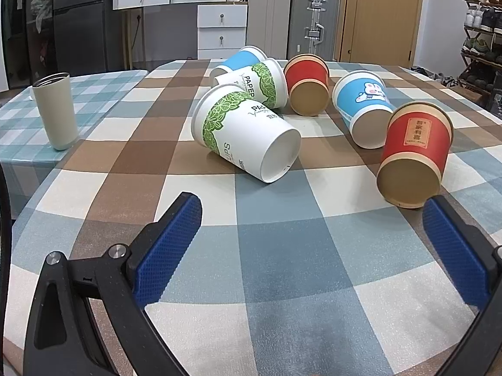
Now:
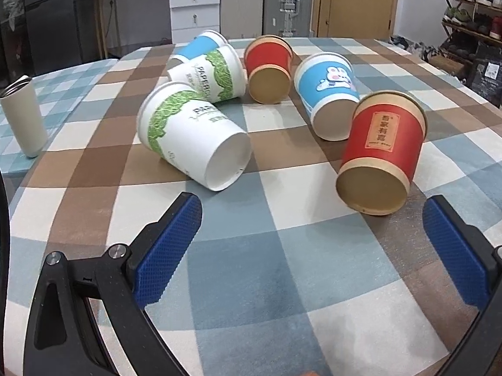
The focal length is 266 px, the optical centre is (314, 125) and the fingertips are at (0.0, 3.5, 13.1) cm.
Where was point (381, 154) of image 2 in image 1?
[418, 150]
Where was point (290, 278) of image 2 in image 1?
[337, 257]
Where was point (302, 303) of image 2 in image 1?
[346, 279]
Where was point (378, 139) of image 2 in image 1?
[414, 138]
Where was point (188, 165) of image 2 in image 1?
[243, 156]
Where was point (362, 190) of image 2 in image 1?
[399, 184]
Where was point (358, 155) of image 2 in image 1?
[397, 151]
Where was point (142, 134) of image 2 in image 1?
[196, 128]
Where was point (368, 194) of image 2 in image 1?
[405, 188]
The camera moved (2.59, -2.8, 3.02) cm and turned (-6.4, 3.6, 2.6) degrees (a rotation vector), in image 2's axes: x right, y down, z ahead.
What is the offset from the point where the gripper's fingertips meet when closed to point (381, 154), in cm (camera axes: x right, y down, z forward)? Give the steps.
Match in image 1: (418, 150)
Lens distortion: small
Corrected for the turn = (418, 150) rotated by (6.4, -3.6, -2.6) degrees = (399, 116)
Disparity in y = 116 − 154 = -38 px
Pixels from centre = 116 − 125 = -9 px
Depth = (focal length × move down − pixels from centre × move ahead) ÷ disparity = (266 × (-2.8) − (-9) × 3.02) ÷ (-38) = (-744.8 − (-27.18)) ÷ (-38) = -717.62 ÷ (-38) = 18.9 cm
Right of the camera = (x − centre x) × depth ÷ focal length = (381 − 314) × 18.9 ÷ 266 = 4.8 cm
Down from the camera = (y − centre y) × depth ÷ focal length = (154 − 125) × 18.9 ÷ 266 = 2.1 cm
Offset = (right, down, depth) − fingertips = (4.8, 2.1, 18.9) − (0.0, 3.5, 13.1) = (4.8, -1.4, 5.8) cm
Would the fingertips close on that exact spot? no
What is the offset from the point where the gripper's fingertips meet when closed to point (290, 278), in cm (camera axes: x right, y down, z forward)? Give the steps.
Match in image 1: (337, 257)
Lens distortion: too large to triangulate
Depth by eye ≈ 15.9 cm
Right of the camera ≈ -1.6 cm
Down from the camera ≈ 10.4 cm
Offset = (right, down, depth) − fingertips = (-1.6, 10.4, 15.9) − (0.0, 3.5, 13.1) = (-1.6, 6.9, 2.8) cm
Would the fingertips close on that exact spot? no
